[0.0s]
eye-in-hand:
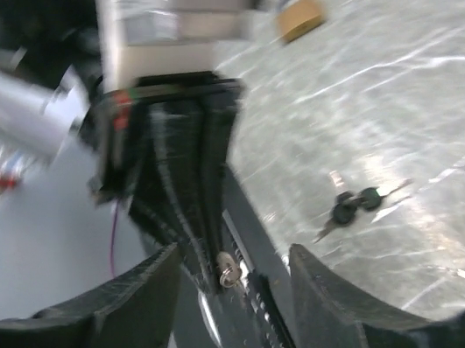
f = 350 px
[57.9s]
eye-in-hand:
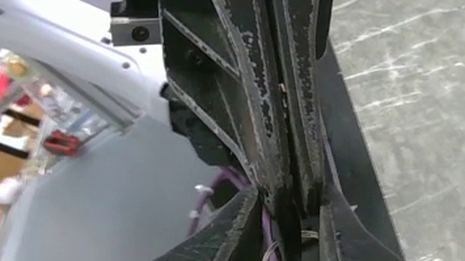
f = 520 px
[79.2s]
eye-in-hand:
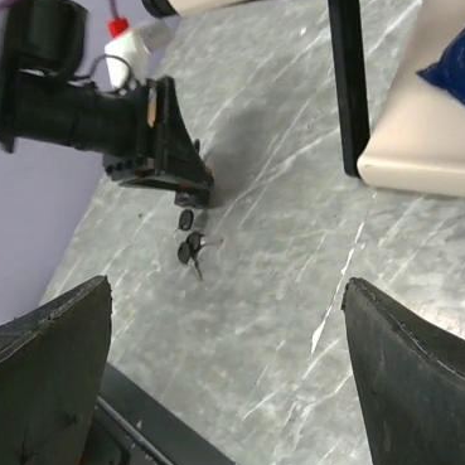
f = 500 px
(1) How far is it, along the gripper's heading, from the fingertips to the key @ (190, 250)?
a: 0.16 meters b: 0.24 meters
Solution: b
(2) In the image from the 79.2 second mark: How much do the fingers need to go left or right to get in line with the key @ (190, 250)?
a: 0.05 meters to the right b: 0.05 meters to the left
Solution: b
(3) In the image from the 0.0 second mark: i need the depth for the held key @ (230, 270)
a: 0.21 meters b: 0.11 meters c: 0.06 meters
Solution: a
